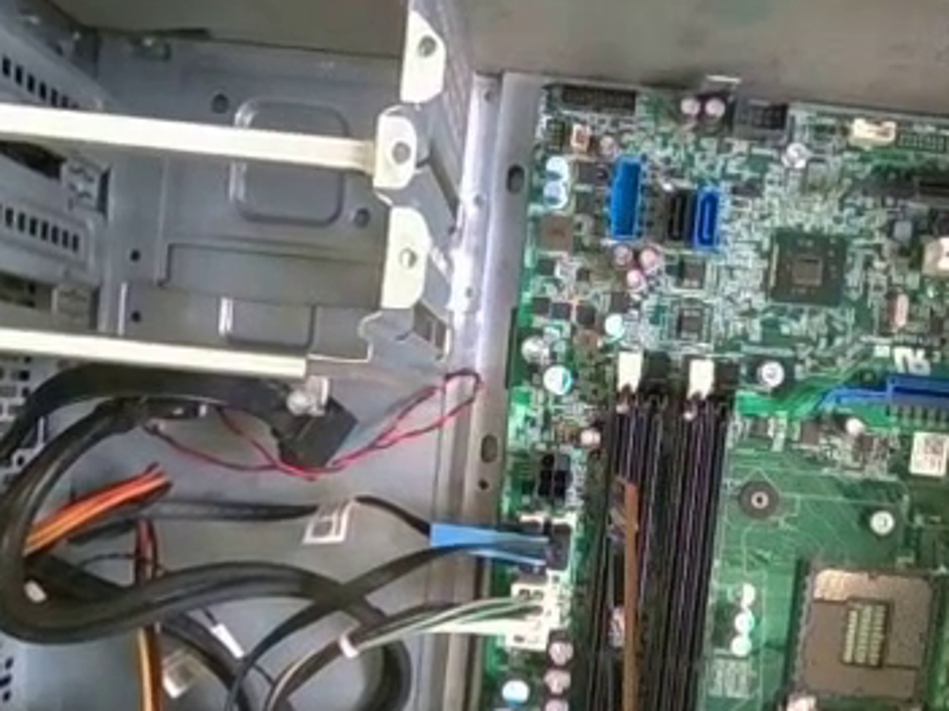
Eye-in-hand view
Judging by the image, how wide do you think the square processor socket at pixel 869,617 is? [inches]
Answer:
1.5in
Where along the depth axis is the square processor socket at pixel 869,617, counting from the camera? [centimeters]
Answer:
33.4cm
